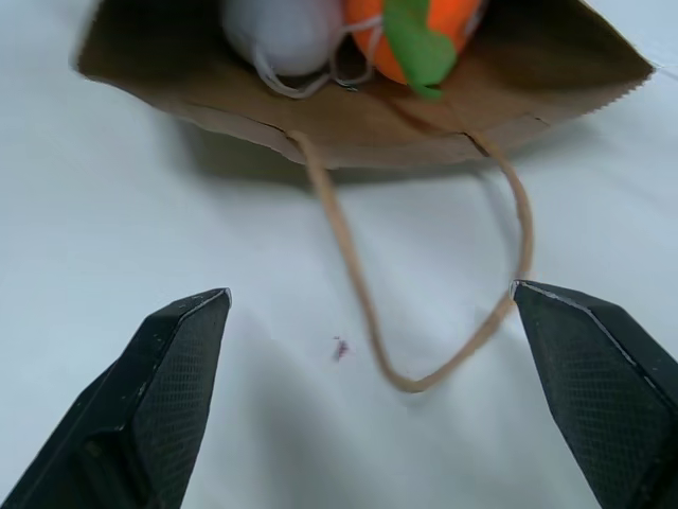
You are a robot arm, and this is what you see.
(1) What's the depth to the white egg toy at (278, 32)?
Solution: 16.7 centimetres.
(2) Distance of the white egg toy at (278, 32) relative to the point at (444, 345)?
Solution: 13.6 centimetres.
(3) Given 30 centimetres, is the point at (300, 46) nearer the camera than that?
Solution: Yes.
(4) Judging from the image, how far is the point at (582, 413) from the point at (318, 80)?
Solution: 16.5 centimetres.
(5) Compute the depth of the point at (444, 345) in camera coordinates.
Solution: 14.0 centimetres.
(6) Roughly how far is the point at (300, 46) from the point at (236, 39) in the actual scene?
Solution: 2.7 centimetres.
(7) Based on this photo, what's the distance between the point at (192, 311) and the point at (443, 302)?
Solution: 9.6 centimetres.
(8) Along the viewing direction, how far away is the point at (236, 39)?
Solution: 17.4 centimetres.
